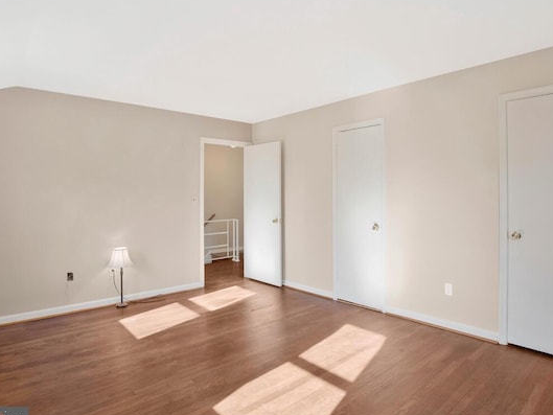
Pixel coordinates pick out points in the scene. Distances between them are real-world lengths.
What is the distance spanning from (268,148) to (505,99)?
9.96 ft

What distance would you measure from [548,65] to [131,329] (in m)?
4.35

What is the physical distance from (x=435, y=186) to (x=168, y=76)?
110 inches

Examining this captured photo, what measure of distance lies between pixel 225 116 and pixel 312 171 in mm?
1541

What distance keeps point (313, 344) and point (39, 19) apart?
3.03 meters

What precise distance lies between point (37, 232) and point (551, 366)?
4.87 metres

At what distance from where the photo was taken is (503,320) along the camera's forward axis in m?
2.86

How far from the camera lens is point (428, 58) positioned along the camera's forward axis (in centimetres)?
284

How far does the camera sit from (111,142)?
4.22 meters

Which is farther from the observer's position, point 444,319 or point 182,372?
point 444,319

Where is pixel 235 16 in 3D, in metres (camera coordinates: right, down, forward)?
(-0.25, -1.20, 2.16)

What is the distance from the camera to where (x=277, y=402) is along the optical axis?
7.00 feet

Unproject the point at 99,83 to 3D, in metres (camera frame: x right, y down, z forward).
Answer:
(-1.77, -1.25, 3.51)

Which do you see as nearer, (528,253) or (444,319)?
(528,253)

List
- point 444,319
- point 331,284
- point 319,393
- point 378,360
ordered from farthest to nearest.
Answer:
point 331,284 > point 444,319 > point 378,360 > point 319,393

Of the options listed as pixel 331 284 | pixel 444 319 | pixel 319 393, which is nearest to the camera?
pixel 319 393

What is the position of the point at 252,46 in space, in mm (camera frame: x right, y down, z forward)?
(-180, -1226, 2613)

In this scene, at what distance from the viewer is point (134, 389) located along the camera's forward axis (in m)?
2.34

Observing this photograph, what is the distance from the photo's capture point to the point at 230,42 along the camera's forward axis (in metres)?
2.54

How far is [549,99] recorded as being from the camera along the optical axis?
103 inches

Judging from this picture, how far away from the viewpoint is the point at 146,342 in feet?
10.2

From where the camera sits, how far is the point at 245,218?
554 cm

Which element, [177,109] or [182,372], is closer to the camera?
[182,372]
